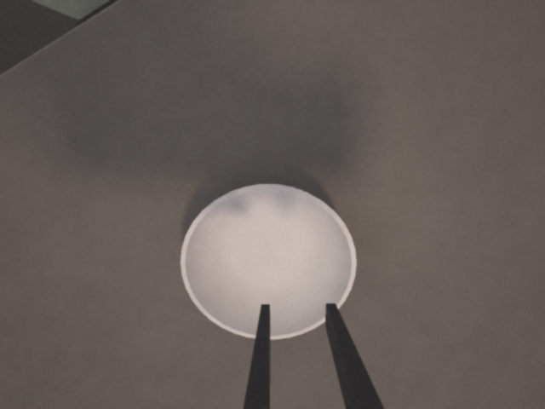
camera-to-bowl at pixel (x=267, y=260) distance	0.228 meters
nearer of the spot at (x=290, y=140) and the spot at (x=462, y=368)	the spot at (x=290, y=140)
the spot at (x=230, y=169) depth	0.210 meters
the spot at (x=117, y=79) z-depth	0.191 meters
